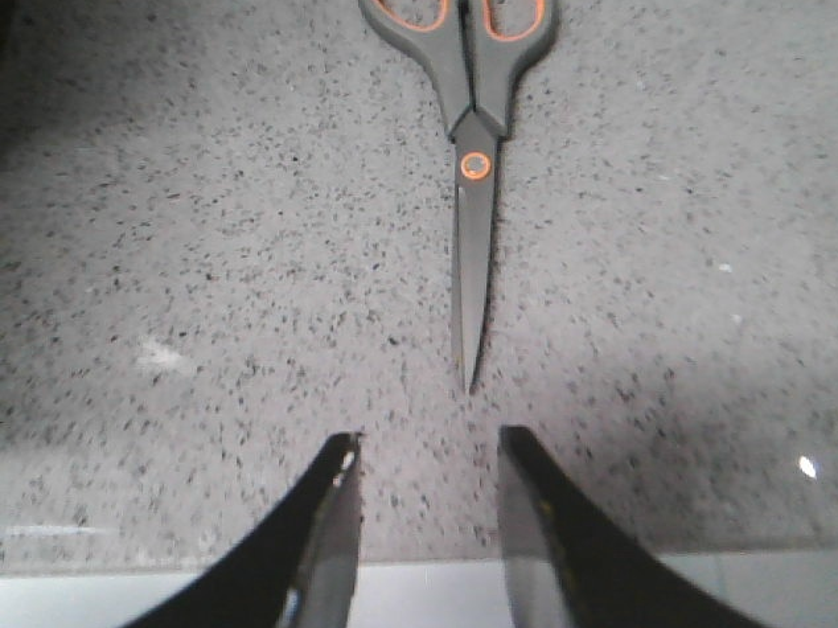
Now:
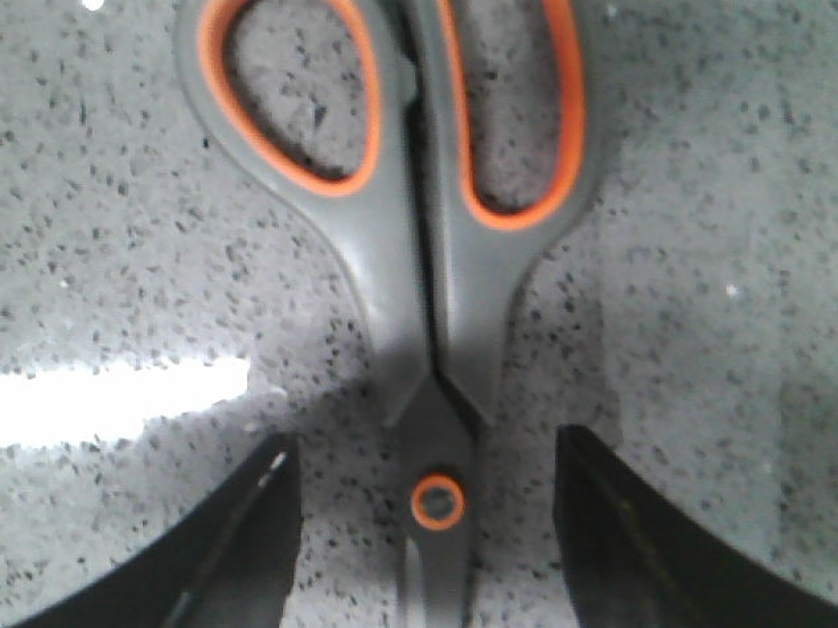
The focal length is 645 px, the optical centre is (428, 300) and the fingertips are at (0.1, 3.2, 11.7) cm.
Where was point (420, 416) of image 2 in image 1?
[465, 128]
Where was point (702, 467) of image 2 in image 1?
[634, 169]
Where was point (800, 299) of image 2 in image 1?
[678, 86]
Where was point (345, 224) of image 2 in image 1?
[429, 44]
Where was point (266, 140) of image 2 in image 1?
[392, 11]
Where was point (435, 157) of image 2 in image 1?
[473, 16]
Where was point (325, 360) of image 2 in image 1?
[417, 119]
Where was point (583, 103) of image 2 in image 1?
out of view
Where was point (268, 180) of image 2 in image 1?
[393, 27]
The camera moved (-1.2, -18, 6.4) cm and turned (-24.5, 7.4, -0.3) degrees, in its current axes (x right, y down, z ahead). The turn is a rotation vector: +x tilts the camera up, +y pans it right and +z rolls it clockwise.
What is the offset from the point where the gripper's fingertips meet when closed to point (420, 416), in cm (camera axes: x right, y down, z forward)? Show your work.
Match in image 1: (465, 128)
Lens distortion: small
Without the rotation = (465, 128) rotated by (24.5, -7.4, 0.3) degrees = (381, -231)
Parallax in y = -231 − 416 = -647 px
Pixels from centre = -231 − 300 = -531 px
Depth = (focal length × move down − pixels from centre × move ahead) ÷ parallax = (645 × (-18) − (-531) × 6.4) ÷ (-647) = (-11610 − (-3398.4)) ÷ (-647) = -8211.6 ÷ (-647) = 12.7 cm
Right of the camera = (x − centre x) × depth ÷ focal length = (420 − 428) × 12.7 ÷ 645 = -0.2 cm
Down from the camera = (y − centre y) × depth ÷ focal length = (416 − 300) × 12.7 ÷ 645 = 2.3 cm
Offset = (right, down, depth) − fingertips = (-0.2, 2.3, 12.7) − (0.1, 3.2, 11.7) = (-0.3, -0.9, 1.0) cm
Between the fingers? maybe
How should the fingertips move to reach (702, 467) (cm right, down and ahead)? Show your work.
Match in image 1: (634, 169)
Lens distortion: small
Without the rotation = (634, 169) rotated by (24.5, -7.4, 0.3) degrees = (578, -155)
Parallax in y = -155 − 467 = -622 px
Pixels from centre = -155 − 300 = -455 px
Depth = (focal length × move down − pixels from centre × move ahead) ÷ parallax = (645 × (-18) − (-455) × 6.4) ÷ (-622) = (-11610 − (-2912)) ÷ (-622) = -8698 ÷ (-622) = 14.0 cm
Right of the camera = (x − centre x) × depth ÷ focal length = (702 − 428) × 14.0 ÷ 645 = 5.9 cm
Down from the camera = (y − centre y) × depth ÷ focal length = (467 − 300) × 14.0 ÷ 645 = 3.6 cm
Offset = (right, down, depth) − fingertips = (5.9, 3.6, 14.0) − (0.1, 3.2, 11.7) = (5.8, 0.4, 2.3) cm
Between the fingers? no
